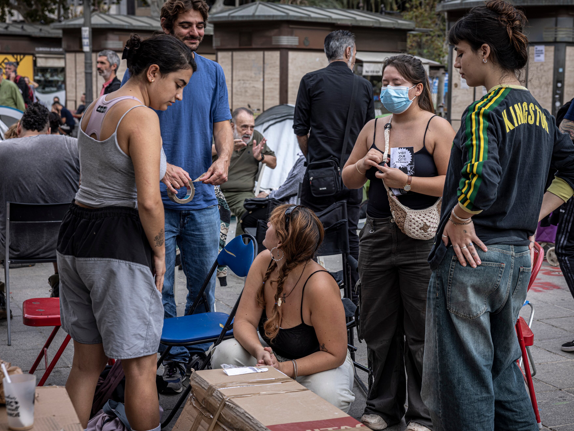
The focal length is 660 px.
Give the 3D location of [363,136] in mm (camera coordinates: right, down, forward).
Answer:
(393, -409, 3423)

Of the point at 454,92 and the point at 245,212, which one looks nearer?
the point at 245,212

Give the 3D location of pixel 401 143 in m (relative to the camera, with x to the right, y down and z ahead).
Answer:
(0.56, -0.35, 3.22)

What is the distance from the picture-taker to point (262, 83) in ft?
45.8

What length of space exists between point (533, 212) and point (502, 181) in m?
0.21

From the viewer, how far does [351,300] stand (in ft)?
11.9

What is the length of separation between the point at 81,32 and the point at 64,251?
57.1 ft

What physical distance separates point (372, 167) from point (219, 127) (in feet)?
3.18

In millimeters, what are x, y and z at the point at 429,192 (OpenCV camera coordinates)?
(669, -108, 3096)

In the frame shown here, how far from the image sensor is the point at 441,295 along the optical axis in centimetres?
237

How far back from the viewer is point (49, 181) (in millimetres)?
4993

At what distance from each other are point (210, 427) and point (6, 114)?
8.89 metres

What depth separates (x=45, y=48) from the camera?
28.0 meters

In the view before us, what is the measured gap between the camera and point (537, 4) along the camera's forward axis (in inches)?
373

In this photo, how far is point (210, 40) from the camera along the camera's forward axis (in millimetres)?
20655

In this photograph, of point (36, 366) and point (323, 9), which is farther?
point (323, 9)

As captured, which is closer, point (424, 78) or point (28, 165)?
point (424, 78)

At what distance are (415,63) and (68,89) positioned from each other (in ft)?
66.6

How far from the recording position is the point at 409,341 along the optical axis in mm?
3239

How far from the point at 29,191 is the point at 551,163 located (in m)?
3.74

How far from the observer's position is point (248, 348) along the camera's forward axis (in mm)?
2992

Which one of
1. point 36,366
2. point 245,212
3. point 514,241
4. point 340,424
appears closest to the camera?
point 340,424

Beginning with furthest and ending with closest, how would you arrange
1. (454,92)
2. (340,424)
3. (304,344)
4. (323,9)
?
(323,9), (454,92), (304,344), (340,424)
